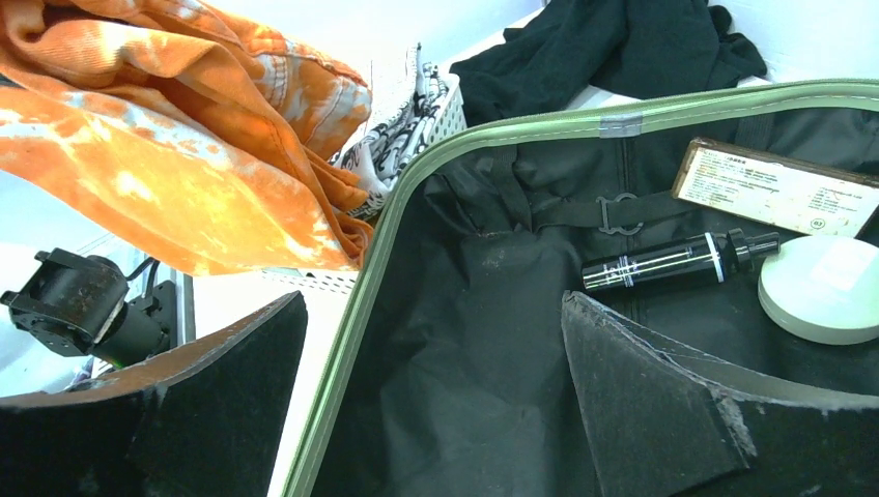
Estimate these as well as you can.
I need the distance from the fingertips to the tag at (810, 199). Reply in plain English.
33.6 cm.
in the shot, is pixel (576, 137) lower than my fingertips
No.
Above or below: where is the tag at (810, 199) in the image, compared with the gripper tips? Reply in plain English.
The tag at (810, 199) appears above the gripper tips in the image.
